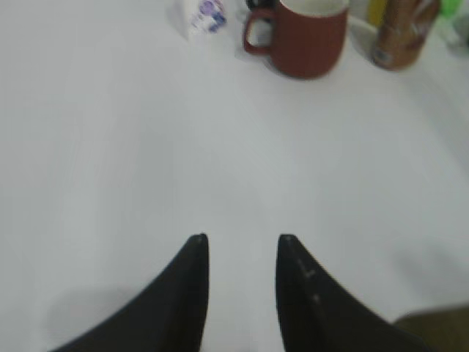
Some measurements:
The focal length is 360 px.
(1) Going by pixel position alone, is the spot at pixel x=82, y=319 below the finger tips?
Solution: yes
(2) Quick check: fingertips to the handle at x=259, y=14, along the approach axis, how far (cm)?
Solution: 35.2 cm
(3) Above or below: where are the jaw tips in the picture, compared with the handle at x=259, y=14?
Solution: below
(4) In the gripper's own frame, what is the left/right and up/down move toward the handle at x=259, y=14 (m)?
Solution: right: 0.024 m, then up: 0.086 m
